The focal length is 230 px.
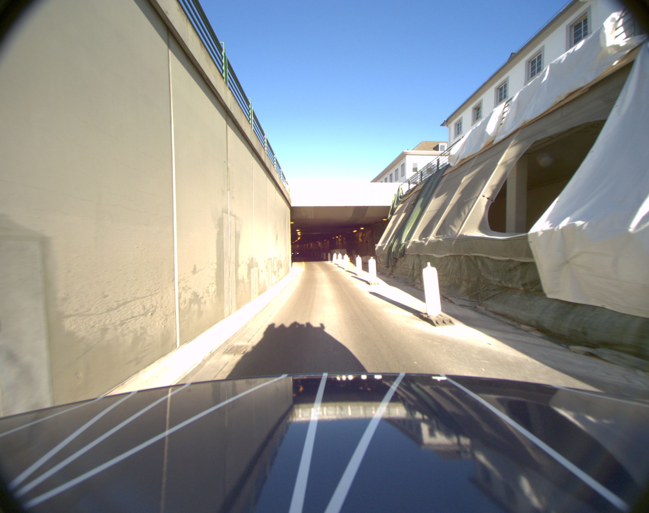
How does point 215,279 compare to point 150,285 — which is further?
point 215,279

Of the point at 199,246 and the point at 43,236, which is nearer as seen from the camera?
the point at 43,236

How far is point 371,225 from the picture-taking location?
27.4 meters

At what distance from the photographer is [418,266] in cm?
986

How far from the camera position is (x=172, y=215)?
11.6 feet

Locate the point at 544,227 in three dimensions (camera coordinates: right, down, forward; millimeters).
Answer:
(3940, -575, 4113)

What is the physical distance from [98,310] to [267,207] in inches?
303

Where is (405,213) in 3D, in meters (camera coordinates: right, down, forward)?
(4.92, -2.82, 14.00)

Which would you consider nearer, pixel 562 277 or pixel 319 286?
pixel 562 277

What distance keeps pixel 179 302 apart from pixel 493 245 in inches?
248

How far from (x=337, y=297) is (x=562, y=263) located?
20.5 ft

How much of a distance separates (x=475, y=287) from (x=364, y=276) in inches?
347

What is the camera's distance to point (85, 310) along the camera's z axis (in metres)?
2.26

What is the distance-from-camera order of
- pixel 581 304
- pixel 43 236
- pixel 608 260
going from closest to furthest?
pixel 43 236
pixel 608 260
pixel 581 304

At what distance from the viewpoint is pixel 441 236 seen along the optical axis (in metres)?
8.15

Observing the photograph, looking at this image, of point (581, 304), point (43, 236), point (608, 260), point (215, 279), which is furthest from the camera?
point (215, 279)

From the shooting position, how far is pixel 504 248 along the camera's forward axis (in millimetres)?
4664

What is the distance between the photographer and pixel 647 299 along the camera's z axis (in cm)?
267

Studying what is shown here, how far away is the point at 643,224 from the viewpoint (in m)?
2.75

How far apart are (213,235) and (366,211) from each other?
15035 mm

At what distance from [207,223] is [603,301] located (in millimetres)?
6539

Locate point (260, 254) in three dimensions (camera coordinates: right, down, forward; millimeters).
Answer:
(-2410, -167, 8350)

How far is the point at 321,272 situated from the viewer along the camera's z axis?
18811 mm
